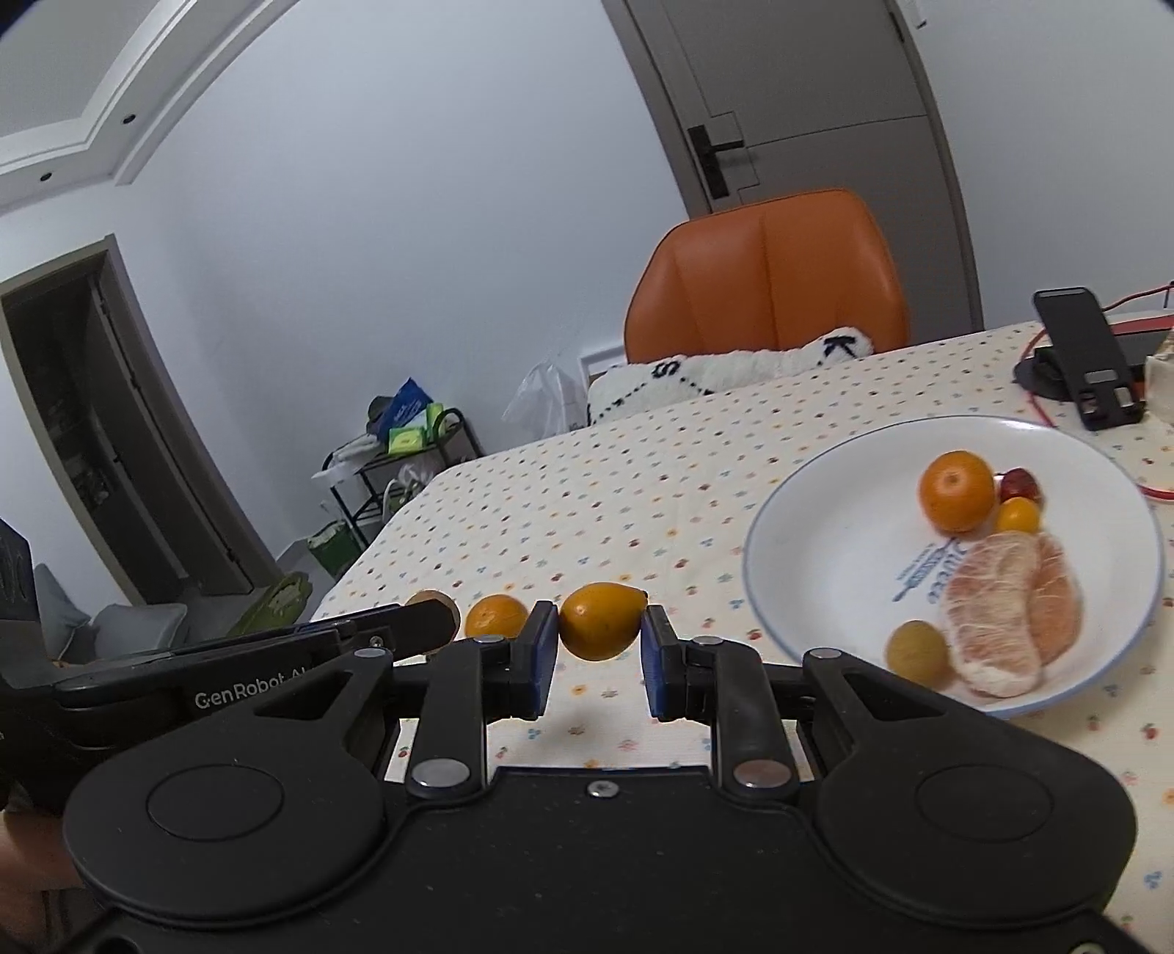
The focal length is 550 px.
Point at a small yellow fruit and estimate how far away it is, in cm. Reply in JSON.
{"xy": [601, 614], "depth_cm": 13.4}
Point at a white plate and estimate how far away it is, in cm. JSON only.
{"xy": [833, 544], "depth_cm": 27.3}
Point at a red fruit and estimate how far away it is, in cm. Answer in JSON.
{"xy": [1017, 481], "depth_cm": 22.4}
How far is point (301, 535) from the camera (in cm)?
257.3
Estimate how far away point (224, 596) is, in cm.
262.1
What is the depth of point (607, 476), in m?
0.47
